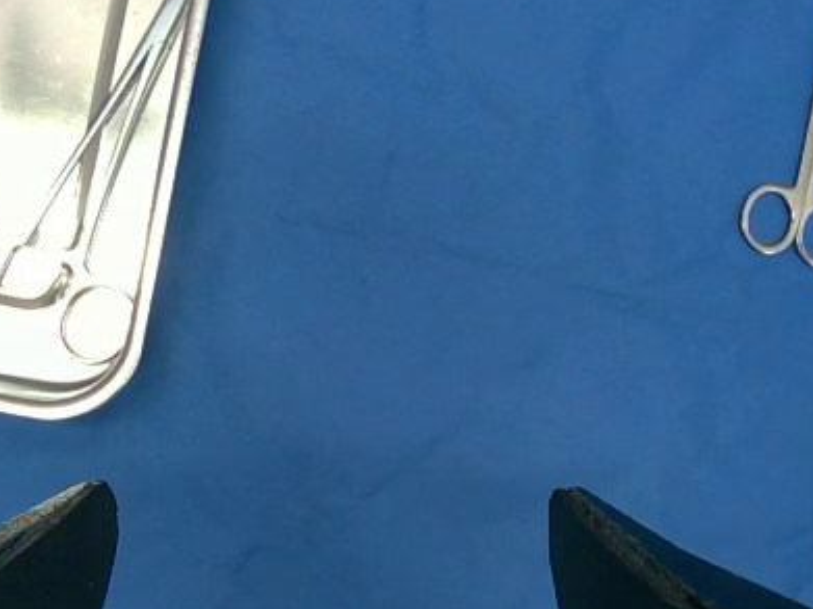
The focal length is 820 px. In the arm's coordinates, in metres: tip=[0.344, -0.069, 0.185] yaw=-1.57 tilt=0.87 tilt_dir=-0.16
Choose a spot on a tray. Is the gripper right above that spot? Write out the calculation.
Tray: at (7, 9)
Spot straight below the gripper: (272, 438)
Error right in the picture ~ -0.094 m
Error up in the picture ~ 0.151 m
Picture right, in the arm's axes = (cos(yaw), sin(yaw)) = (cos(-1.57), sin(-1.57)) = (0.001, -1.000)
Picture up, in the arm's axes = (-sin(yaw), cos(yaw)) = (1.000, 0.001)
Move = error right * picture right + error up * picture up = -0.094 * (0.001, -1.000) + 0.151 * (1.000, 0.001) = (0.151, 0.094) m
Target = tip + move = (0.344, -0.069) + (0.151, 0.094) = (0.495, 0.025) m
Length of the move = sqrt(0.151**2 + 0.094**2) = 0.178 m
Lined up (within 0.02 m)? 0.178 >= 0.02, so no
